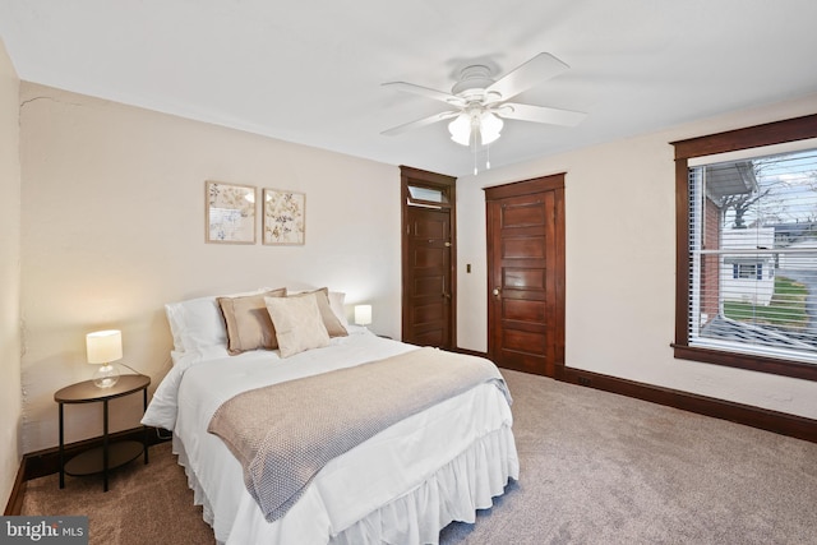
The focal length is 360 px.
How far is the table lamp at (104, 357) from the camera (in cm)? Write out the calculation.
Opposite edges: (103, 330), (107, 387)
Actual span ≈ 36.2 cm
Apparent span = sqrt((107 - 103)^2 + (387 - 330)^2) = 57 px
Distance from the camera = focal length * actual span / apparent span = 360 * 36.2 / 57 = 228.6 cm
